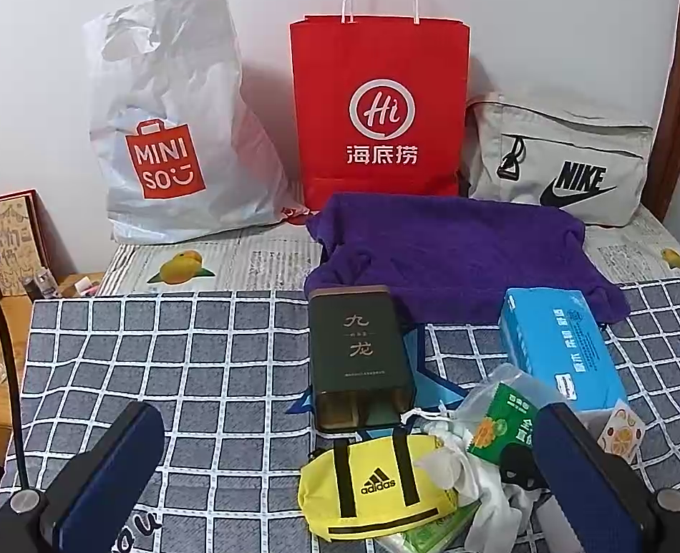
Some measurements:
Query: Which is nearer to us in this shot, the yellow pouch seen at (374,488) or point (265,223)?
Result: yellow pouch seen at (374,488)
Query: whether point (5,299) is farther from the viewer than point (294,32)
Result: Yes.
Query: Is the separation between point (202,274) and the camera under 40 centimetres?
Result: No.
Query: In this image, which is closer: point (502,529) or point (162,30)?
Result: point (502,529)
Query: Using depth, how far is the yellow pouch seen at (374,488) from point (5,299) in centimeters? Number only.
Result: 89.6
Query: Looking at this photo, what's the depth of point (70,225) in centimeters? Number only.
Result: 77.3
